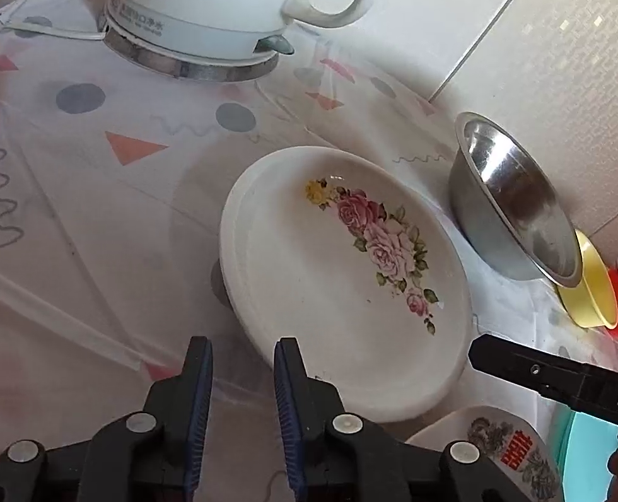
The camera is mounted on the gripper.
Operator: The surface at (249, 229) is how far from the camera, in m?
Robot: 0.176 meters
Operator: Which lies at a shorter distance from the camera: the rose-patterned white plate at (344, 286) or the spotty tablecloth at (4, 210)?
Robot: the spotty tablecloth
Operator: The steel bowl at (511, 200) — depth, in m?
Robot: 0.361 meters
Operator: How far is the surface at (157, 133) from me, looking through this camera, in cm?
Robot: 20.4 centimeters
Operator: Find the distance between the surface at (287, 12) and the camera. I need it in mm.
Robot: 230 millimeters
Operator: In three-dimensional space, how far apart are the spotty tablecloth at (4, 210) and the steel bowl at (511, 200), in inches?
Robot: 16.4 inches
